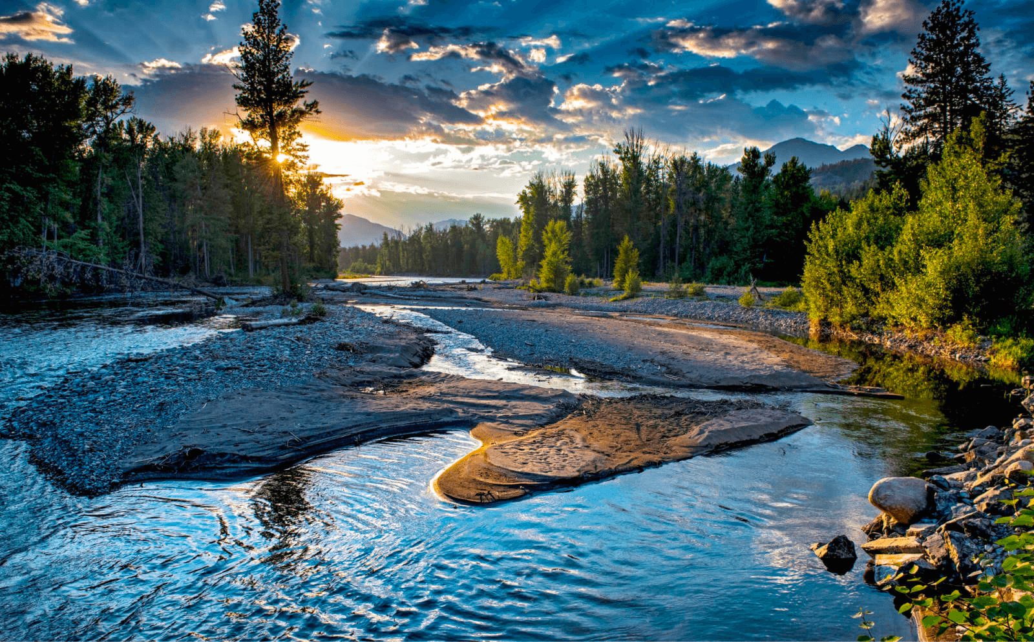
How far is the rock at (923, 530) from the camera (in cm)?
546.1
